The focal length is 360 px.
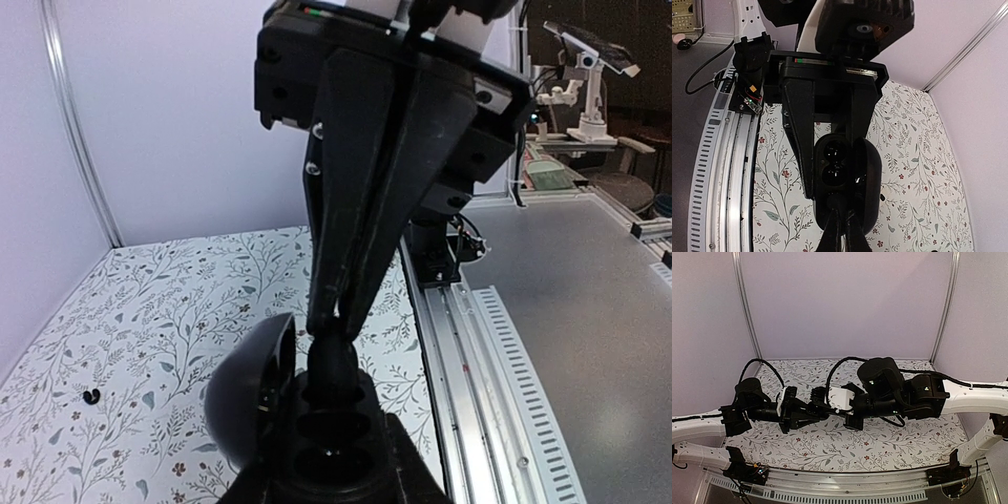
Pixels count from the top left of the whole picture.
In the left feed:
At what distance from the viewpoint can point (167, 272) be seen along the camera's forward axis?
678 millimetres

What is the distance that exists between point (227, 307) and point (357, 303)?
1.654ft

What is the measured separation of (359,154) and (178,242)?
792 mm

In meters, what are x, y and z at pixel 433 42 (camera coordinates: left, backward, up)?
(-0.033, -0.103, 0.068)

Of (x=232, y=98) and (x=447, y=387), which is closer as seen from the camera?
(x=447, y=387)

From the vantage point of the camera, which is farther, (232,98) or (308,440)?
(232,98)

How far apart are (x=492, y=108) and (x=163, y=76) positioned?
76.1 centimetres

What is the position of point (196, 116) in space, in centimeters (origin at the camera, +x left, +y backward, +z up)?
(29.6, -70.7, 28.3)

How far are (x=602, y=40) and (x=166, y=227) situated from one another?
1.089m

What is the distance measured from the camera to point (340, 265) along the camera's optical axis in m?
0.089

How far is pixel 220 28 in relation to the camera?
608mm

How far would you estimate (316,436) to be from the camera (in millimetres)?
74

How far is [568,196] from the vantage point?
73.4 centimetres

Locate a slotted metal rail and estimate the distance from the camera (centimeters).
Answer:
(493, 347), 41.1 centimeters

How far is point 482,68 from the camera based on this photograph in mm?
107

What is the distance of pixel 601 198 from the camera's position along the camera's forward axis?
70.9 centimetres

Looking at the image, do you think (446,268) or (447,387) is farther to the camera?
(446,268)

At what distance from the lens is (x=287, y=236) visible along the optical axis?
735 mm

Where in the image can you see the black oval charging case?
[243,390]
